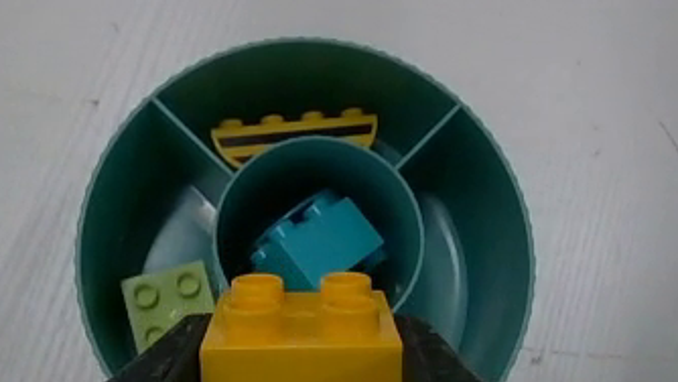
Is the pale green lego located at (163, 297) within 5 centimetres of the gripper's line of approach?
no
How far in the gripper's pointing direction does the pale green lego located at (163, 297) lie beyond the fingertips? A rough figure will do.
4 inches ahead.
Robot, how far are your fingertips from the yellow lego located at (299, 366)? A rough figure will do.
Close to 1 inch.
